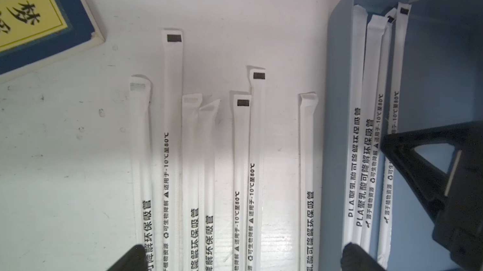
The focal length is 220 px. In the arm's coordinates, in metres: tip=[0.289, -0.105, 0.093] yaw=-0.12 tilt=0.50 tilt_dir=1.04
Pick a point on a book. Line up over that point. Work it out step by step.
Book: at (18, 18)
Spot straight below the gripper: (228, 198)
Offset right in the picture ≈ -0.132 m
Offset up in the picture ≈ 0.117 m
Picture right, in the arm's axes = (cos(yaw), sin(yaw)) = (cos(-0.12), sin(-0.12)) = (0.993, -0.120)
Picture up, in the arm's axes = (-sin(yaw), cos(yaw)) = (0.120, 0.993)
Move = offset right · picture right + offset up · picture up = -0.132 · (0.993, -0.120) + 0.117 · (0.120, 0.993) = (-0.117, 0.132) m
Target = tip + move = (0.289, -0.105) + (-0.117, 0.132) = (0.172, 0.027) m
Length of the move = √((-0.117)² + 0.132²) = 0.176 m
Already lined up (within 0.02 m)? 0.176 ≥ 0.02, so no
